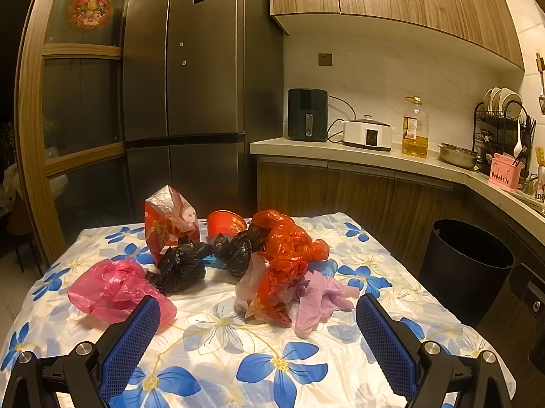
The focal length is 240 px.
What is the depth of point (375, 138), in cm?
100.6
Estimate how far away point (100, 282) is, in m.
0.238
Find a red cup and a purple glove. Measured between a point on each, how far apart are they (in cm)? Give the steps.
Red cup: at (225, 223), depth ≈ 44.9 cm
Purple glove: at (321, 297), depth ≈ 30.1 cm
Gap in the image plane ≈ 17.6 cm
Depth gap = 44.9 − 30.1 = 14.8 cm
Total distance = √(gap in the image plane² + depth gap²) = √(17.6² + 14.8²) = 23.0 cm
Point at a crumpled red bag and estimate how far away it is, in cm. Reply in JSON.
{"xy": [286, 258], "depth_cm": 26.1}
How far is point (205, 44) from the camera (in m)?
0.749
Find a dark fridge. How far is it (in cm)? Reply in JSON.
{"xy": [196, 95], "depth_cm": 86.6}
